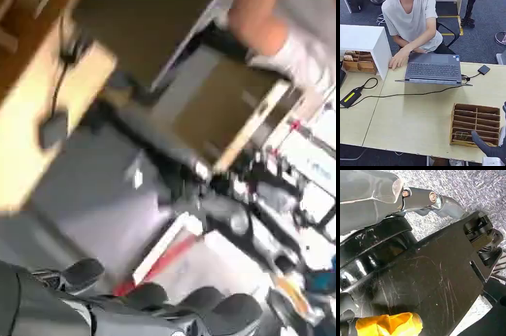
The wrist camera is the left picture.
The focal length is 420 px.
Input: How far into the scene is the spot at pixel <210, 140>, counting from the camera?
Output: around 283 centimetres
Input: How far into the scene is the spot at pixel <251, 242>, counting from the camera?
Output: around 198 centimetres
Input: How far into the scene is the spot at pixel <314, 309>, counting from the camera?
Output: around 215 centimetres
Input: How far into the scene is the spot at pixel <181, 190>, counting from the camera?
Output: around 207 centimetres
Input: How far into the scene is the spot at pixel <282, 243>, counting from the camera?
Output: around 199 centimetres
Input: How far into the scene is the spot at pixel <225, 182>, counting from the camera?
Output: around 224 centimetres
